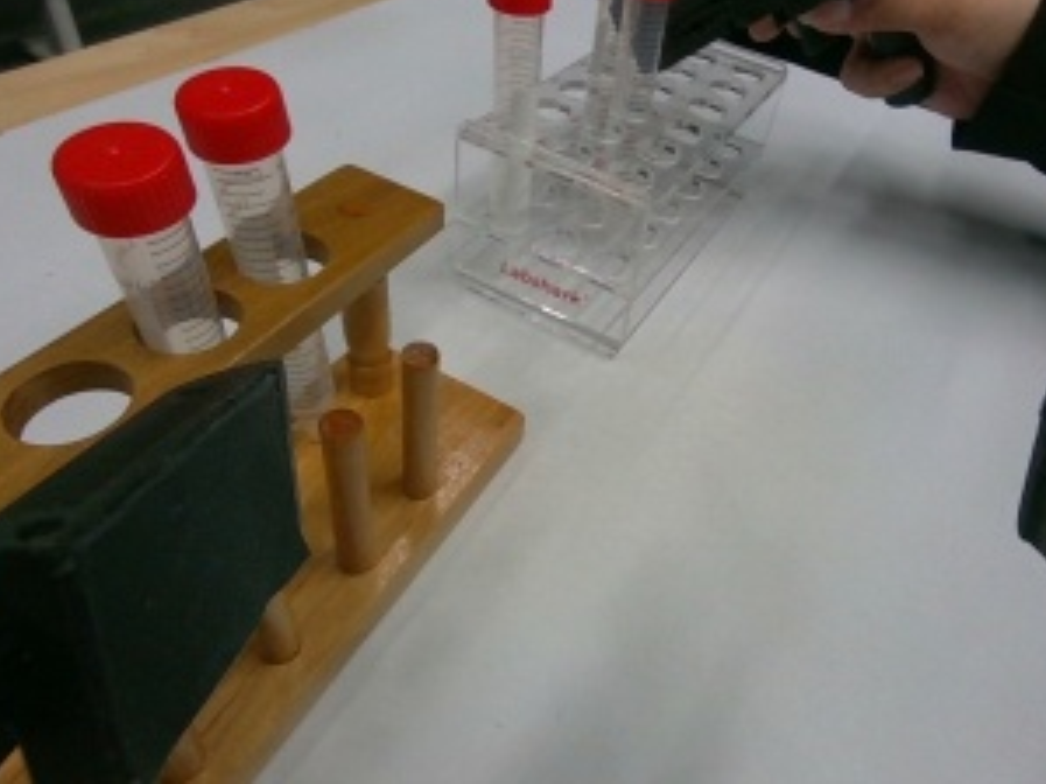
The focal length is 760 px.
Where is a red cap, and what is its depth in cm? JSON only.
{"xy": [120, 173], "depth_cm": 12.9}
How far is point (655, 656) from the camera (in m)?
0.218
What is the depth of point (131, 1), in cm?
187.7
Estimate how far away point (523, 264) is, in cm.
30.6
